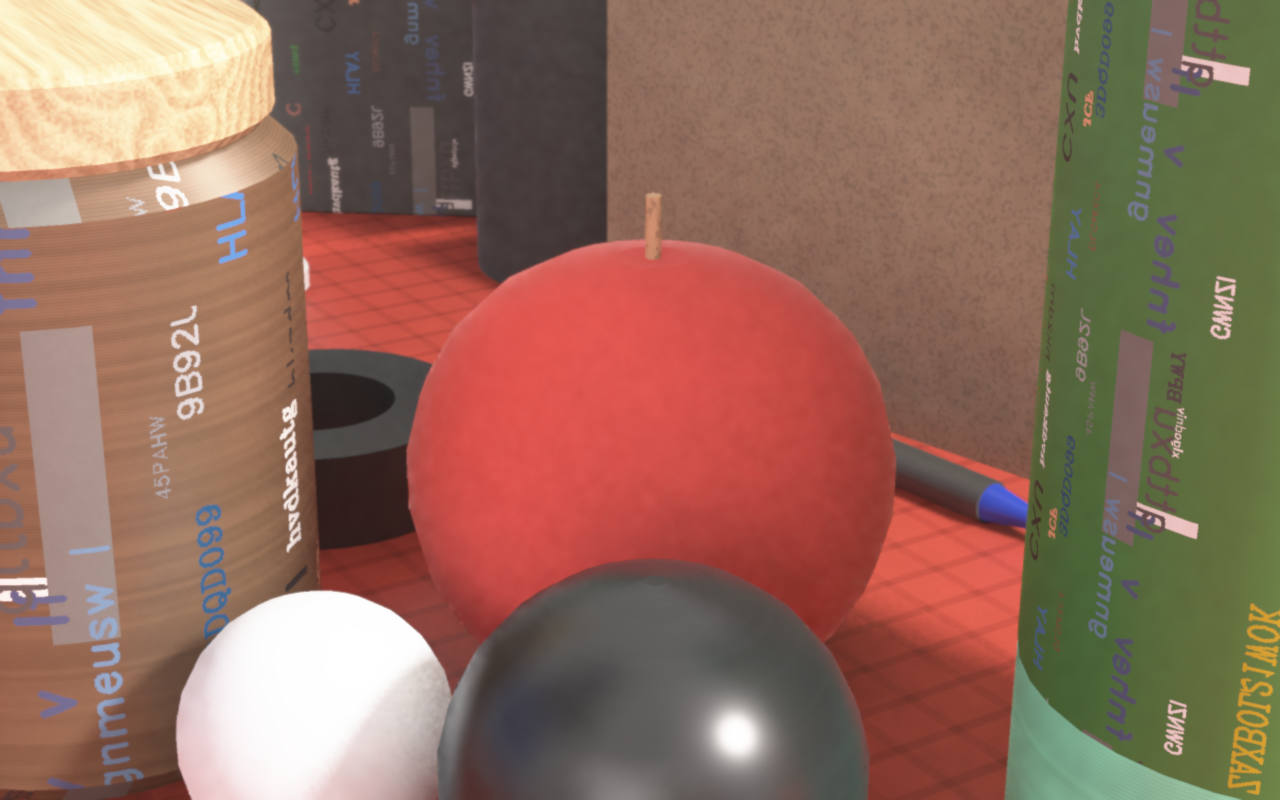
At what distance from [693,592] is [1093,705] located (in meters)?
0.052

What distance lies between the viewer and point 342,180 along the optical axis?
2.010 feet

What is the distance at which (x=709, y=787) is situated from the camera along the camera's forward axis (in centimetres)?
25.1

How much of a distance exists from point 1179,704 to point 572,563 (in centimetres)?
9.7

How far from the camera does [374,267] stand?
570 millimetres

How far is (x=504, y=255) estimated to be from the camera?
55.3 centimetres

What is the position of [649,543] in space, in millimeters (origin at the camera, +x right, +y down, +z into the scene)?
(1, 21, 312)

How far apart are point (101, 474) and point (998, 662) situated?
0.517 ft

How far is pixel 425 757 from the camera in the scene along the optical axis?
29.4 cm

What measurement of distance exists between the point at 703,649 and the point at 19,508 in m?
0.105

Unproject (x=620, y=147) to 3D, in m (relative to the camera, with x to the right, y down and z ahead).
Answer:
(-0.005, -0.060, 0.501)

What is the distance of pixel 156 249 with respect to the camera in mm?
293

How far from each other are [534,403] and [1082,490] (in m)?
0.091

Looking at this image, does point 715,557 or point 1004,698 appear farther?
point 1004,698

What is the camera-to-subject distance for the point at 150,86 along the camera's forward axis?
0.948 ft

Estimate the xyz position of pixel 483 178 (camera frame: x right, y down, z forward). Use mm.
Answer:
(-41, -58, 555)

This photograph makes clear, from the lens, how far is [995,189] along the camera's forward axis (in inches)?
16.82

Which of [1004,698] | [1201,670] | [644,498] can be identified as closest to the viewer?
[1201,670]

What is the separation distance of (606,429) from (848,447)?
0.128ft

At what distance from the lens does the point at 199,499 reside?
0.310 m

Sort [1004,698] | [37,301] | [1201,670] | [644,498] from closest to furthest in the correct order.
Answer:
[1201,670] → [37,301] → [644,498] → [1004,698]

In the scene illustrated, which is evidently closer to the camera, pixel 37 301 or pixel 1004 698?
pixel 37 301
